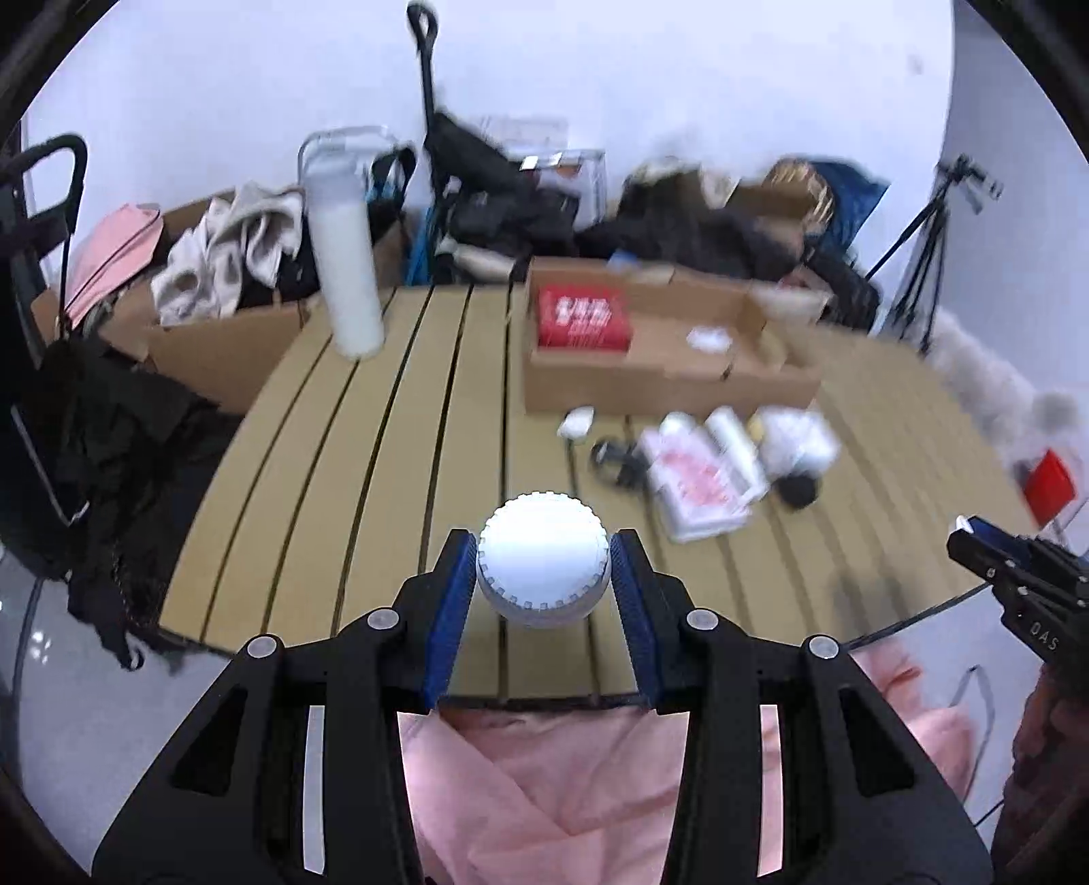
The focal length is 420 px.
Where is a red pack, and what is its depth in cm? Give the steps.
Location: (584, 318)
Edge pixels: (536, 316), (629, 320)
Span in the image = √((629 − 536)² + (320 − 316)²) = 93 px
Real span ≈ 10.8 cm
Depth = focal length × real span / span in the image = 420 × 10.8 / 93 = 48.8 cm
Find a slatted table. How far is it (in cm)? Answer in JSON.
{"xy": [382, 477], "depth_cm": 33.8}
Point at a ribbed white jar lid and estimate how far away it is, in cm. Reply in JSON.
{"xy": [543, 569], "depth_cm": 10.9}
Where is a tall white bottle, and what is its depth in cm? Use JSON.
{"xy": [344, 273], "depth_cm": 38.2}
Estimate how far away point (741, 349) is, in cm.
51.4
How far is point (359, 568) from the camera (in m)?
0.277
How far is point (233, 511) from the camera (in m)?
0.295
